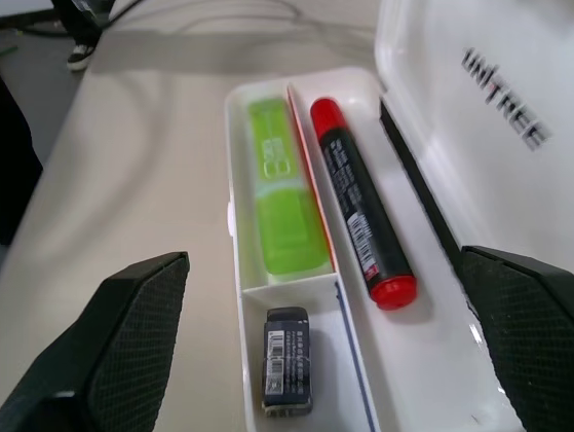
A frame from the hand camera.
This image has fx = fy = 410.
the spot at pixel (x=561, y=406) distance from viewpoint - 64 mm
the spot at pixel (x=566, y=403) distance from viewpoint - 63 mm
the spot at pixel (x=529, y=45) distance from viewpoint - 107 mm
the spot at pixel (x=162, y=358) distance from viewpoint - 81 mm
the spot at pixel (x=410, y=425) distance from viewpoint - 116 mm
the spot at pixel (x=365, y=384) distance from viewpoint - 121 mm
